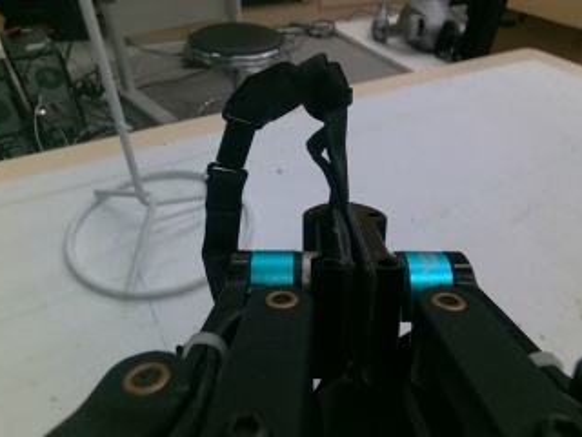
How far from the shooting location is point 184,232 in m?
0.306

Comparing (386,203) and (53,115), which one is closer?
(386,203)

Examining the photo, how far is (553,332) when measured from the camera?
0.814ft

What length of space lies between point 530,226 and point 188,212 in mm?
284

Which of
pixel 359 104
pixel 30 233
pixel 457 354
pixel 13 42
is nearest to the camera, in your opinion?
pixel 457 354

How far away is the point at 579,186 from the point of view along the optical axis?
36.8 cm

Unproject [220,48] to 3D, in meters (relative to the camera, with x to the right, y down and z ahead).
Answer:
(-0.212, -0.516, 1.202)

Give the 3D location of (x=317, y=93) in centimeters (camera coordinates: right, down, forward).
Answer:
(0.7, -3.3, 10.6)

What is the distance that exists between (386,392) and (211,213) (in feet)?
0.288

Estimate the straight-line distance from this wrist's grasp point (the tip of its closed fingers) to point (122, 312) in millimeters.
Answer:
189

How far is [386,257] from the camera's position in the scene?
8.4 centimetres

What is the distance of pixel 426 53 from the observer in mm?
2392

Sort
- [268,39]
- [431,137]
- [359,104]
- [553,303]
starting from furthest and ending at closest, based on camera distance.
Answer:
1. [268,39]
2. [359,104]
3. [431,137]
4. [553,303]

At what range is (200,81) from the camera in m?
2.098

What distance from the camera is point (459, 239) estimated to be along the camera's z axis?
1.016 ft

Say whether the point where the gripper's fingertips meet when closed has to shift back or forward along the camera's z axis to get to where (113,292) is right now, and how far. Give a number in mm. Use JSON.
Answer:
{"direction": "forward", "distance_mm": 145}

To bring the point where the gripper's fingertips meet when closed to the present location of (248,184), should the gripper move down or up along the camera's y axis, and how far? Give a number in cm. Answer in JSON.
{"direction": "up", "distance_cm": 3.7}

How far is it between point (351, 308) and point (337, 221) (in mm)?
27

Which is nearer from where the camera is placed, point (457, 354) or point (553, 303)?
point (457, 354)

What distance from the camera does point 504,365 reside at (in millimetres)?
55

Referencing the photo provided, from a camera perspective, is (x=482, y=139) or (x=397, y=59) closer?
(x=482, y=139)

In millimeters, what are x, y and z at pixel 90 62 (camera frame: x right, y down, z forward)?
(-970, -752, 1925)

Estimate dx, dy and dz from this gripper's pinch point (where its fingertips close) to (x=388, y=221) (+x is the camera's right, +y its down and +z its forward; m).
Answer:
(0.067, -0.005, 0.210)

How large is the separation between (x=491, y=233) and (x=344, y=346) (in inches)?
10.86

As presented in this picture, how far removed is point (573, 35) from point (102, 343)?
7.224 ft

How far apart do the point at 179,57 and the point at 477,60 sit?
6.642 ft

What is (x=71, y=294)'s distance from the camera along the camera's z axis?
0.852ft
